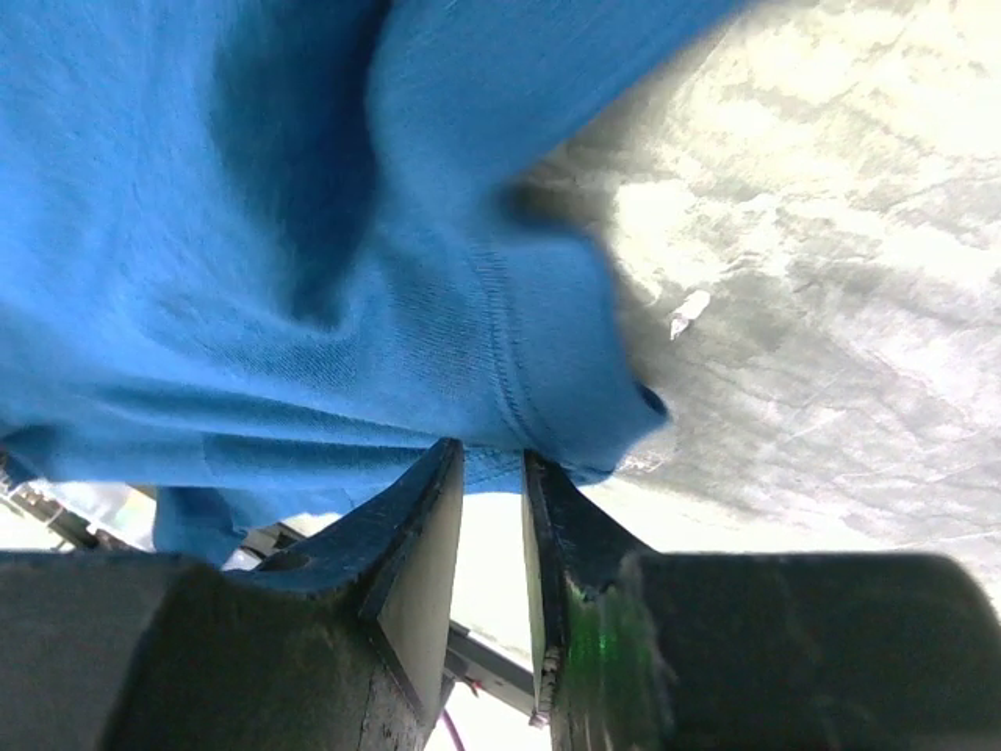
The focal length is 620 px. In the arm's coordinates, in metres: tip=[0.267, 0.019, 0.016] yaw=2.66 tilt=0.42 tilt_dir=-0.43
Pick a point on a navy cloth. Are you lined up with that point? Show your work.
Navy cloth: pixel (279, 280)
Going straight down, the gripper lands at: (491, 448)
Gap right in the image ≈ -0.048 m
Gap up in the image ≈ 0.038 m
Image right, in the arm's axes = (cos(yaw), sin(yaw)) = (cos(2.66), sin(2.66)) = (-0.886, 0.463)
Image up, in the arm's axes = (-sin(yaw), cos(yaw)) = (-0.463, -0.886)
Move = gap right * image right + gap up * image up = -0.048 * (-0.886, 0.463) + 0.038 * (-0.463, -0.886) = (0.025, -0.056) m
Target = tip + move = (0.267, 0.019) + (0.025, -0.056) = (0.292, -0.037) m
Distance to move = sqrt(0.025^2 + (-0.056)^2) = 0.061 m
Lined up (within 0.02 m)? 0.061 >= 0.02, so no
